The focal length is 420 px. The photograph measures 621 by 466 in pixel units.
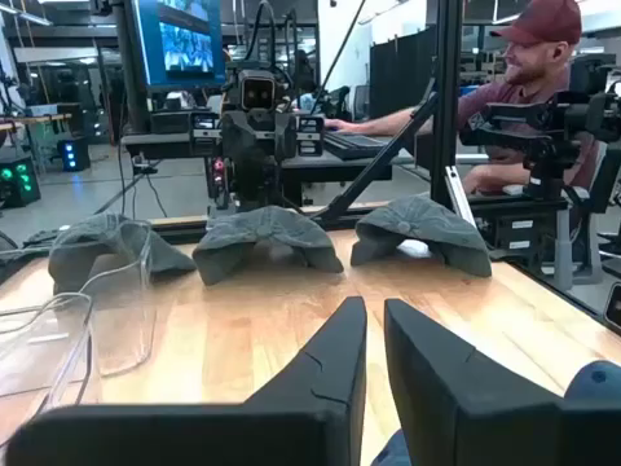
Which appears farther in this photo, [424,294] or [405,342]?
[424,294]

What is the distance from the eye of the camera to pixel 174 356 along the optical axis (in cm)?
42.1

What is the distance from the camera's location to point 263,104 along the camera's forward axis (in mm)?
603

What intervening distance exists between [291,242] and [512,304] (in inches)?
11.15

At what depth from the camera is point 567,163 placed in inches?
31.01

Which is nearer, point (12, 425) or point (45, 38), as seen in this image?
point (12, 425)

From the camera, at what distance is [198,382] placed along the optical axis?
14.97 inches

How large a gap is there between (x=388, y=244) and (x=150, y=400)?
375 millimetres

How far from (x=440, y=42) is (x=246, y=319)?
57.0cm

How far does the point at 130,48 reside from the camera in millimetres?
1077

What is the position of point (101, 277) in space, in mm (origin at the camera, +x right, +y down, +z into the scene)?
(-253, 54, 517)

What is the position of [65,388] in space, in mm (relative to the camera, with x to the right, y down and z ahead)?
(-219, 139, 379)

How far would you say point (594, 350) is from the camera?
391 millimetres

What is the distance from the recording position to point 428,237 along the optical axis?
0.536 metres

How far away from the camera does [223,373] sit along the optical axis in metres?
0.391

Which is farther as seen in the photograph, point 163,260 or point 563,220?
point 563,220

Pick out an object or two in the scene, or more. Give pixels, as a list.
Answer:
- person (533, 58)

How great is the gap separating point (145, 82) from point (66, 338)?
0.830 meters
